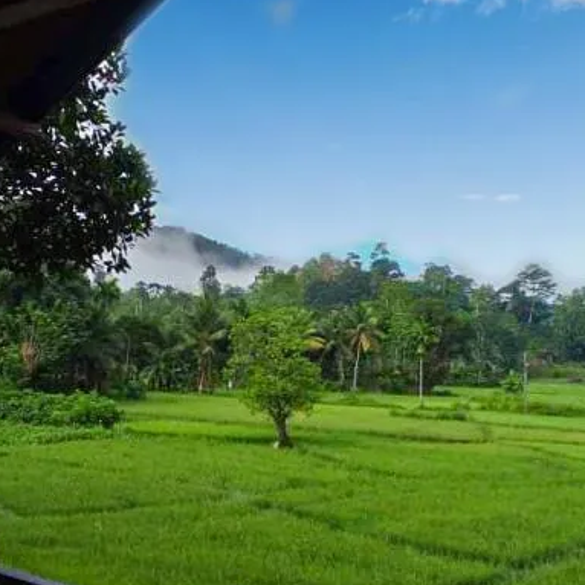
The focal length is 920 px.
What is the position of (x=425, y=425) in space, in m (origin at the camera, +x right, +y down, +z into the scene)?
(2.99, 3.00, 20.69)

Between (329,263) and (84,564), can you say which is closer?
(84,564)

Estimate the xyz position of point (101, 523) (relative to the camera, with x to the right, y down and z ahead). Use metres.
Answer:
(-1.78, 2.15, 8.35)

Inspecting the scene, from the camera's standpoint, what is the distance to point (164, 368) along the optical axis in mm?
26689

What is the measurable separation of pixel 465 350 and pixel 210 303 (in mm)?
9515

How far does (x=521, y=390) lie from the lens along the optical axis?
27.8 metres

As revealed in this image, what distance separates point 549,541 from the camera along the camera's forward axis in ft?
29.1

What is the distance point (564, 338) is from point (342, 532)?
95.5 ft

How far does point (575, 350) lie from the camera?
117 ft

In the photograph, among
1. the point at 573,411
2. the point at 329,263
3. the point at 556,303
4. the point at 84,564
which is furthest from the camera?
the point at 329,263

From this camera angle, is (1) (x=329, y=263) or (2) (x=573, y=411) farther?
(1) (x=329, y=263)

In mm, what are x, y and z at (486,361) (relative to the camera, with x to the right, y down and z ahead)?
(6766, 2420, 32331)

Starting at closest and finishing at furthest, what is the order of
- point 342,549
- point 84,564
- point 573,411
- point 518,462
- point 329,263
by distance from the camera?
1. point 84,564
2. point 342,549
3. point 518,462
4. point 573,411
5. point 329,263

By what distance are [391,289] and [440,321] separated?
182 inches

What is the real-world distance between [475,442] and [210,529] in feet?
35.6

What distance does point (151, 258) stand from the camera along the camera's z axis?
197 feet

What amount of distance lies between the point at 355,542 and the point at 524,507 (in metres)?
3.44

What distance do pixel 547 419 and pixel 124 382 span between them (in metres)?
10.8

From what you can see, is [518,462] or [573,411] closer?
[518,462]

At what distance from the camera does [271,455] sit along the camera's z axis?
14810 millimetres

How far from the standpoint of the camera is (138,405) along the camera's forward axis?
22.0m

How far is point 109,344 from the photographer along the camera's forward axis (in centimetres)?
2222

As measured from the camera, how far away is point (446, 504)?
1078 centimetres
